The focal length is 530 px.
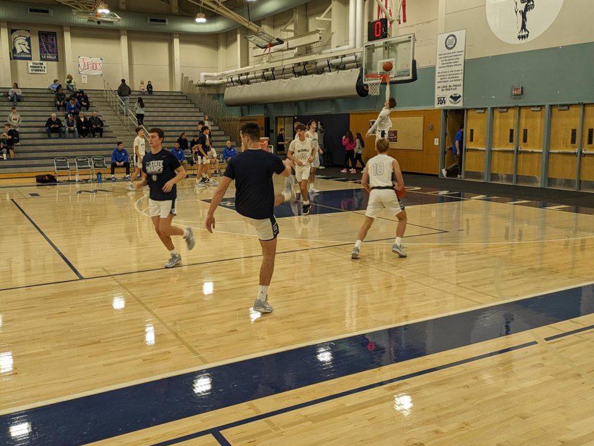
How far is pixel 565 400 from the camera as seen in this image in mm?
3720

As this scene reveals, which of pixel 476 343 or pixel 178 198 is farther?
pixel 178 198

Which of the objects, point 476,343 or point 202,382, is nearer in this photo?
point 202,382

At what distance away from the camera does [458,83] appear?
18.7 metres

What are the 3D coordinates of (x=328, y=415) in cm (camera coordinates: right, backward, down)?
(20, -348, 124)

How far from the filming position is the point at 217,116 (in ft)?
99.6

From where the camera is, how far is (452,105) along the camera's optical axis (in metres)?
19.1

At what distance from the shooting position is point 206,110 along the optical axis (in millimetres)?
30764

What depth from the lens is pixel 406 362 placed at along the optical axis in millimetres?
4302

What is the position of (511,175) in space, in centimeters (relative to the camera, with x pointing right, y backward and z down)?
(705, -1789, -158)

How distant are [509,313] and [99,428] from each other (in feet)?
13.1

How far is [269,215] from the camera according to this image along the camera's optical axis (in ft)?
17.2

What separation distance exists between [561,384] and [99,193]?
1408 centimetres

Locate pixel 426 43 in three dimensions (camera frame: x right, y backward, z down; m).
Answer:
(4.83, -19.93, -6.75)

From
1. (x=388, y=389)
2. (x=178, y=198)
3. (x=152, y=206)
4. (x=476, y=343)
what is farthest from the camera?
(x=178, y=198)

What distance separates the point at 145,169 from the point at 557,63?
44.8ft

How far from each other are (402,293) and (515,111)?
528 inches

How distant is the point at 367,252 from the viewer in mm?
8150

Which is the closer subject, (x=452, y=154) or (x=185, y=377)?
(x=185, y=377)

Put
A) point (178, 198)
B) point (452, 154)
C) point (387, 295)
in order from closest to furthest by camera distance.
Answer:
point (387, 295) < point (178, 198) < point (452, 154)

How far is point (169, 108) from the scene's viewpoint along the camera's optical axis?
3000 centimetres

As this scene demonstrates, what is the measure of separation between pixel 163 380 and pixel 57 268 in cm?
398

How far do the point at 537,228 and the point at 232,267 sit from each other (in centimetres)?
602
